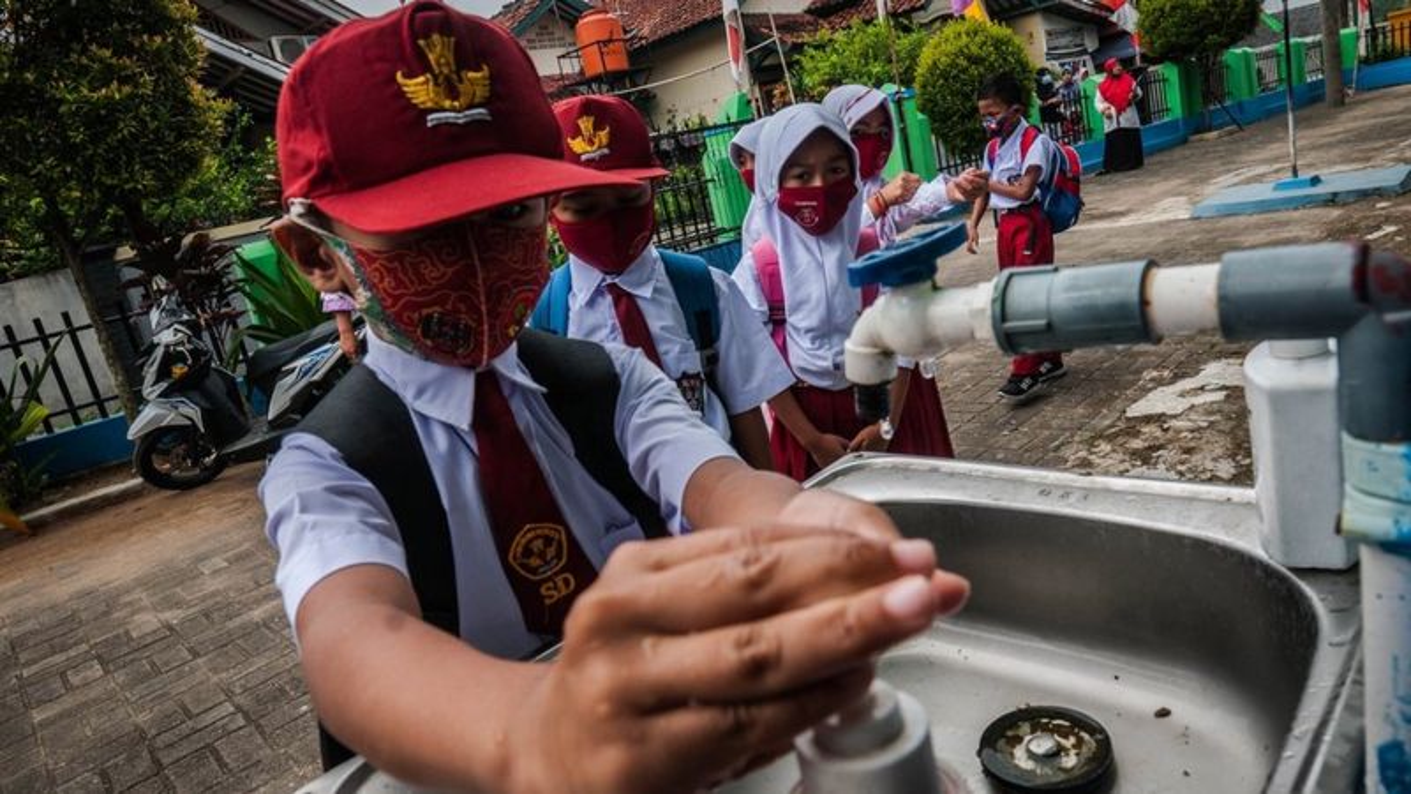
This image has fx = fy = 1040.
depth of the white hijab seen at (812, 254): 58 in.
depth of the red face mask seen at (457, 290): 28 in.
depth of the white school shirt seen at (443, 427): 29 in.
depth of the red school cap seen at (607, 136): 52 in.
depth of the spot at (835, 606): 15 in.
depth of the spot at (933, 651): 33 in.
